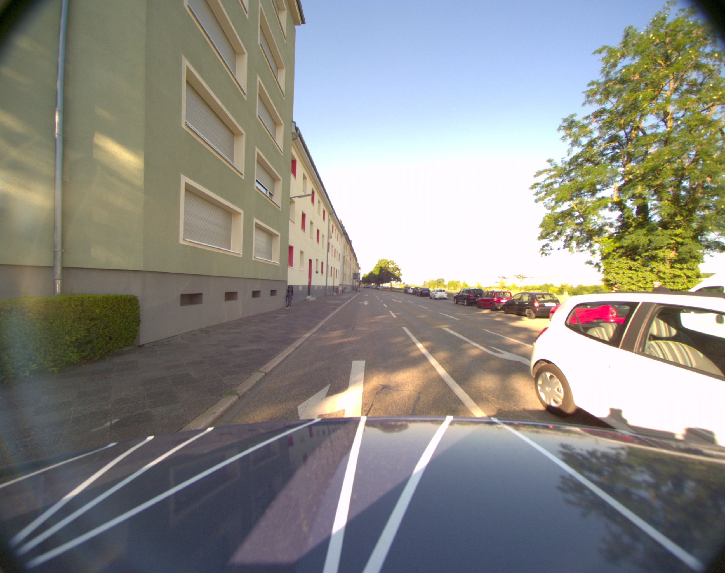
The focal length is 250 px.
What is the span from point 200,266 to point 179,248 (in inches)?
35.4

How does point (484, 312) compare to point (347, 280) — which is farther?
point (347, 280)

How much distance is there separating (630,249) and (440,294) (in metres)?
20.1

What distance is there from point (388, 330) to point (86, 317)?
294 inches

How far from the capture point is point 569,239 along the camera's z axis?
17.9m

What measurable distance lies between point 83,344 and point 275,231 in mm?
9494

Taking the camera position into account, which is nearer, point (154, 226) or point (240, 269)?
point (154, 226)

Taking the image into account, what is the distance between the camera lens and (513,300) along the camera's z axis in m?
15.9

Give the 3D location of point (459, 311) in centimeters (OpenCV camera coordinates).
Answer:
(678, 156, 1804)

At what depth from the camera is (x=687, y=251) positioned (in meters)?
12.3

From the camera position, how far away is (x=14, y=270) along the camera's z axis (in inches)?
172

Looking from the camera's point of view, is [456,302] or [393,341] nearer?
[393,341]

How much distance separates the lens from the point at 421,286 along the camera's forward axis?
4854 cm

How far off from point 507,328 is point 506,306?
7.38 meters

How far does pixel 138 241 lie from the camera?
527cm

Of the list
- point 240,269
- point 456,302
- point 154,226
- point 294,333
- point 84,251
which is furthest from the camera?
point 456,302

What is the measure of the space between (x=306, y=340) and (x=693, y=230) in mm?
20338

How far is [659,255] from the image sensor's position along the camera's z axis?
1345cm

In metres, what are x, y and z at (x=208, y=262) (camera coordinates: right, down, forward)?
(-4.61, -0.80, 7.56)

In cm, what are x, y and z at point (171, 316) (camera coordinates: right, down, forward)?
(-472, 66, 625)

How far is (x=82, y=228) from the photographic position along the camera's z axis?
188 inches

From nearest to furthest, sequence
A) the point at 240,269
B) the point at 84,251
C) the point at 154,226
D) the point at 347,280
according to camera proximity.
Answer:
the point at 84,251 < the point at 154,226 < the point at 240,269 < the point at 347,280

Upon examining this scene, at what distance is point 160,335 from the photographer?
5.94m
